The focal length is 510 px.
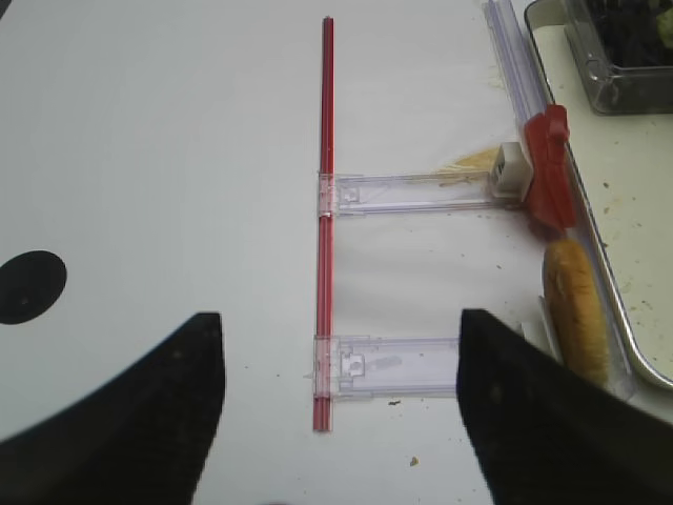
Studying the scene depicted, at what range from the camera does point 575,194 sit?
0.360m

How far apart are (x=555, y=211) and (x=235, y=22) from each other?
35.6 cm

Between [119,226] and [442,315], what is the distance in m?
0.242

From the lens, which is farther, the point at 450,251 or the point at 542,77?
the point at 542,77

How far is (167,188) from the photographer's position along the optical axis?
1.320 feet

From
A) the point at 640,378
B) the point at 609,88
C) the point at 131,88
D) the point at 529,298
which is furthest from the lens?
the point at 131,88

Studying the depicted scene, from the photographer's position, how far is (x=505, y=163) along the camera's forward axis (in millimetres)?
351

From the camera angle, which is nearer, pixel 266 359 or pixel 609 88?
pixel 266 359

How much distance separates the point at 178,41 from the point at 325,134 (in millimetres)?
191

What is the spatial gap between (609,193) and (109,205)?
14.64 inches

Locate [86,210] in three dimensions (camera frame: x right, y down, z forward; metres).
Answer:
(-0.191, -0.014, 0.395)

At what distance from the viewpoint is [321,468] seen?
290 mm

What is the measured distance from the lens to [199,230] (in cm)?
37.9

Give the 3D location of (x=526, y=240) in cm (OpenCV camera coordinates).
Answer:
(13.3, 0.8, 36.3)

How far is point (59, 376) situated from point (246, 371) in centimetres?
11.8

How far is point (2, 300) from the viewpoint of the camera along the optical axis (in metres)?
0.357

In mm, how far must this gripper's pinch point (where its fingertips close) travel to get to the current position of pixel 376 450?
199

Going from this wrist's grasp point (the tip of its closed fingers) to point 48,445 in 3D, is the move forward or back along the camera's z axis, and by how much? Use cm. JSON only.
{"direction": "back", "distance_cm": 5.7}

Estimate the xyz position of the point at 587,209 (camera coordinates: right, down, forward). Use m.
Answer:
(0.168, -0.013, 0.350)

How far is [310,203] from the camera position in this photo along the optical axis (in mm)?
388

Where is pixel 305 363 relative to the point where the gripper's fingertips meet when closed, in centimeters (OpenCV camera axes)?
(-2.1, 5.6, 20.1)

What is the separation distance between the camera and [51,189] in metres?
0.408

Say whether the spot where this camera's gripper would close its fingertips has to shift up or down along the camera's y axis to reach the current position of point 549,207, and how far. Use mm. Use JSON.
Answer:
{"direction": "up", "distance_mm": 42}

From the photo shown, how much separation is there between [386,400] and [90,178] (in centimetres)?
28.6

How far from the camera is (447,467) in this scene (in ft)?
0.940

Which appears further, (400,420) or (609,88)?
(609,88)

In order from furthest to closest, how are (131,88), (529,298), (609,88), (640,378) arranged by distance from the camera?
1. (131,88)
2. (609,88)
3. (529,298)
4. (640,378)
